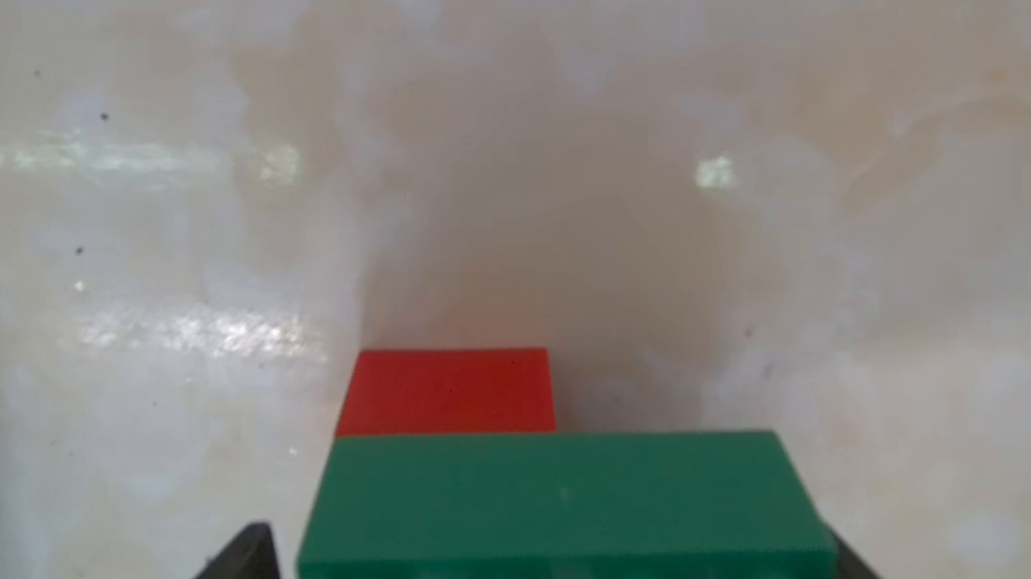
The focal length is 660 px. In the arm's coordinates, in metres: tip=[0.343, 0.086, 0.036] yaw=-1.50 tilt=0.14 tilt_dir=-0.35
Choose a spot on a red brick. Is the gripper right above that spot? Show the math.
Red brick: at (448, 390)
Going straight down, the gripper lands at: (538, 575)
Offset right in the image ~ -0.014 m
Offset up in the image ~ 0.019 m
Image right, in the arm's axes = (cos(yaw), sin(yaw)) = (cos(-1.50), sin(-1.50)) = (0.071, -0.997)
Image up, in the arm's axes = (-sin(yaw), cos(yaw)) = (0.997, 0.071)
Move = offset right * image right + offset up * image up = -0.014 * (0.071, -0.997) + 0.019 * (0.997, 0.071) = (0.018, 0.015) m
Goal = tip + move = (0.343, 0.086) + (0.018, 0.015) = (0.361, 0.101) m
Length of the move = sqrt(0.018**2 + 0.015**2) = 0.023 m
Lined up (within 0.02 m)? 0.023 >= 0.02, so no
